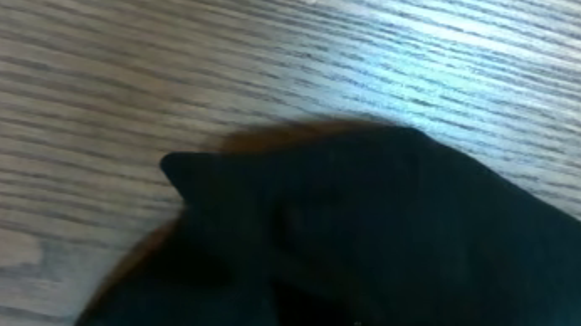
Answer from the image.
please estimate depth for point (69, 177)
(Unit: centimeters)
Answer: roughly 17.8 centimeters
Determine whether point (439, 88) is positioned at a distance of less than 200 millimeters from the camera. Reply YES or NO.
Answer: YES
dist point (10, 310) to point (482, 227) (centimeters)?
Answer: roughly 15.3 centimeters
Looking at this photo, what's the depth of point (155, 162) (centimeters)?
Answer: roughly 17.7 centimeters
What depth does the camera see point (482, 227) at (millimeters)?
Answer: roughly 175 millimeters
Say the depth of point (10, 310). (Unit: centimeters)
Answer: roughly 18.5 centimeters
